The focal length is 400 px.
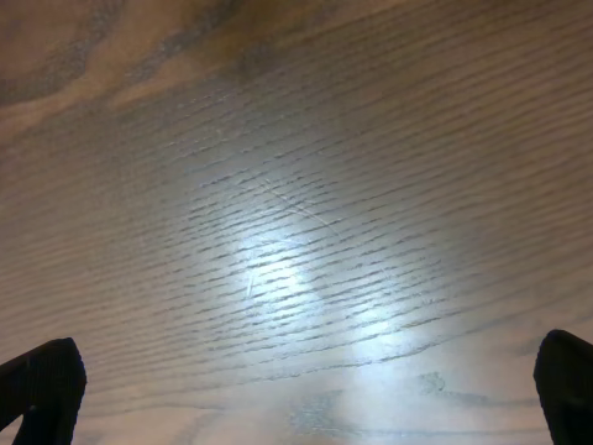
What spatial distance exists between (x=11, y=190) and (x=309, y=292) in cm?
15.2

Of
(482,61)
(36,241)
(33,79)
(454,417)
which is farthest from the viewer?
(454,417)

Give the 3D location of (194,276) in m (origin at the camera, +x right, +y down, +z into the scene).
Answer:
(-0.051, 0.027, 0.207)

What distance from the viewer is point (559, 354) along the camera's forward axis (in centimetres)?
7.7

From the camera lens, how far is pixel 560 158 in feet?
0.525

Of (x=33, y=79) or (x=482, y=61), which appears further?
(x=33, y=79)

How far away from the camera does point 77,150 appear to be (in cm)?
18.5

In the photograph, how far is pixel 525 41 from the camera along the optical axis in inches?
5.65

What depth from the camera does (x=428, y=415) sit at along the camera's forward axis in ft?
0.761

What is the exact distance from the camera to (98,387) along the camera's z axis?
9.94 inches

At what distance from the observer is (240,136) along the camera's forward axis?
173 millimetres

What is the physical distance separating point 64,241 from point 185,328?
2.98 inches

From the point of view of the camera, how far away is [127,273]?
212mm

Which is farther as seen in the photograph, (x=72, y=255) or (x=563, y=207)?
(x=72, y=255)

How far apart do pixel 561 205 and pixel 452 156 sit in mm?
54

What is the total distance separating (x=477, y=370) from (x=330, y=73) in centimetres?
17.2

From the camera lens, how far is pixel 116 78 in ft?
0.555

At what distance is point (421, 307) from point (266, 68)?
134 mm

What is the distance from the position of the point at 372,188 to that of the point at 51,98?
14.4cm

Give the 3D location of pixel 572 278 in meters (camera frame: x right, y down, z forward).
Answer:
(0.131, 0.027, 0.182)

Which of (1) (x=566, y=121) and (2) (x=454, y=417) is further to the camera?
(2) (x=454, y=417)

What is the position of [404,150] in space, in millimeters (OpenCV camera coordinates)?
(46, -30, 167)

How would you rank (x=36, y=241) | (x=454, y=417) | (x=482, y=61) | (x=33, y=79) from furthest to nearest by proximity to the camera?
(x=454, y=417), (x=36, y=241), (x=33, y=79), (x=482, y=61)
